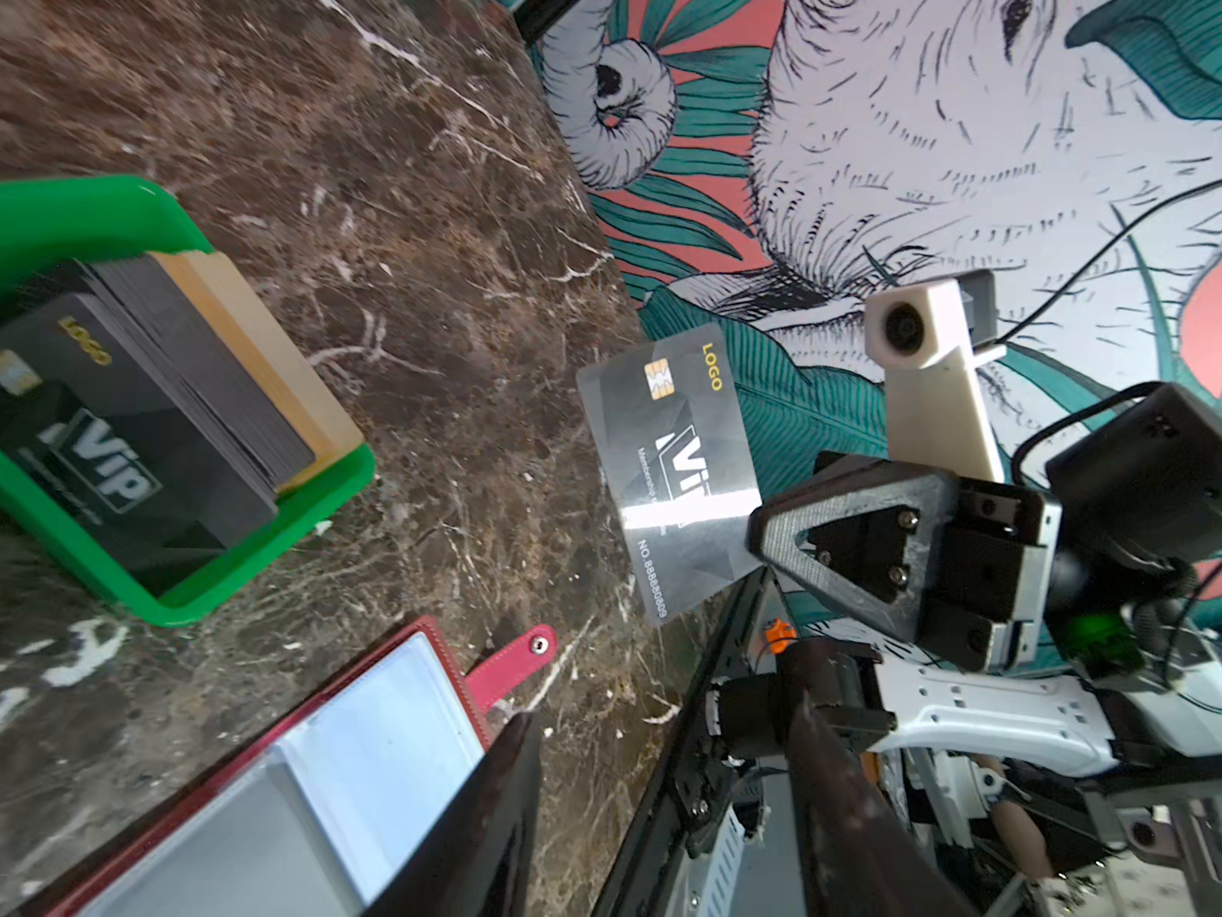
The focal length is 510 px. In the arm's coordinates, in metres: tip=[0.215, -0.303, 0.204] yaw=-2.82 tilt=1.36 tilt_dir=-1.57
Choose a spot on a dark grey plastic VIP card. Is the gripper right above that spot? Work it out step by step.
Dark grey plastic VIP card: at (661, 406)
Spot straight below the gripper: (189, 829)
Error right in the image: about 0.013 m
Error up in the image: about 0.096 m
Image right, in the arm's axes = (cos(yaw), sin(yaw)) = (cos(-2.82), sin(-2.82)) = (-0.949, -0.316)
Image up, in the arm's axes = (-sin(yaw), cos(yaw)) = (0.316, -0.949)
Move = error right * image right + error up * image up = 0.013 * (-0.949, -0.316) + 0.096 * (0.316, -0.949) = (0.018, -0.095) m
New position = tip + move = (0.215, -0.303) + (0.018, -0.095) = (0.233, -0.398) m
Distance to move = sqrt(0.018^2 + (-0.095)^2) = 0.097 m
Lined up (within 0.02 m)? 0.097 >= 0.02, so no
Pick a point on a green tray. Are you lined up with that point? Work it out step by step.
Green tray: at (96, 221)
Spot straight below the gripper: (189, 829)
Error right in the image: about -0.122 m
Error up in the image: about 0.150 m
Image right, in the arm's axes = (cos(yaw), sin(yaw)) = (cos(-2.82), sin(-2.82)) = (-0.949, -0.316)
Image up, in the arm's axes = (-sin(yaw), cos(yaw)) = (0.316, -0.949)
Move = error right * image right + error up * image up = -0.122 * (-0.949, -0.316) + 0.150 * (0.316, -0.949) = (0.163, -0.104) m
New position = tip + move = (0.215, -0.303) + (0.163, -0.104) = (0.378, -0.407) m
Distance to move = sqrt(0.163^2 + (-0.104)^2) = 0.193 m
Lined up (within 0.02 m)? 0.193 >= 0.02, so no
